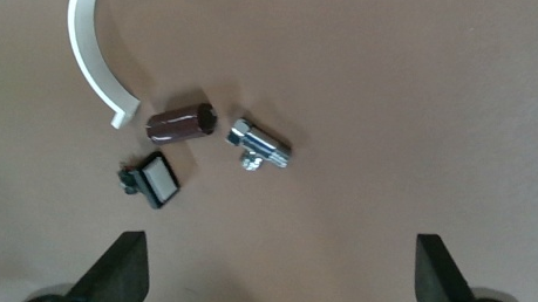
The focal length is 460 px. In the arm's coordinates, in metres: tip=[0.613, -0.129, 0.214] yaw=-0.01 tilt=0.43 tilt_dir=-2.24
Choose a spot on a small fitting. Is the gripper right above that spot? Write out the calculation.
Small fitting: at (260, 144)
Spot straight below the gripper: (371, 53)
Offset right in the image ≈ -0.093 m
Offset up in the image ≈ -0.088 m
Image right, in the arm's axes = (cos(yaw), sin(yaw)) = (cos(-0.01), sin(-0.01)) = (1.000, -0.010)
Image up, in the arm's axes = (-sin(yaw), cos(yaw)) = (0.010, 1.000)
Move = offset right × image right + offset up × image up = -0.093 × (1.000, -0.010) + (-0.088) × (0.010, 1.000) = (-0.094, -0.087) m
New position = tip + move = (0.613, -0.129) + (-0.094, -0.087) = (0.519, -0.216) m
Distance to move = √((-0.094)² + (-0.087)²) = 0.128 m
Lined up (within 0.02 m)? 0.128 ≥ 0.02, so no
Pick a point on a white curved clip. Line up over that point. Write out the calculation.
White curved clip: at (89, 36)
Spot straight below the gripper: (371, 53)
Offset right in the image ≈ -0.260 m
Offset up in the image ≈ -0.002 m
Image right, in the arm's axes = (cos(yaw), sin(yaw)) = (cos(-0.01), sin(-0.01)) = (1.000, -0.010)
Image up, in the arm's axes = (-sin(yaw), cos(yaw)) = (0.010, 1.000)
Move = offset right × image right + offset up × image up = -0.260 × (1.000, -0.010) + (-0.002) × (0.010, 1.000) = (-0.260, 0.001) m
New position = tip + move = (0.613, -0.129) + (-0.260, 0.001) = (0.353, -0.128) m
Distance to move = √((-0.260)² + 0.001²) = 0.260 m
Lined up to begin with (within 0.02 m)? 0.260 ≥ 0.02, so no
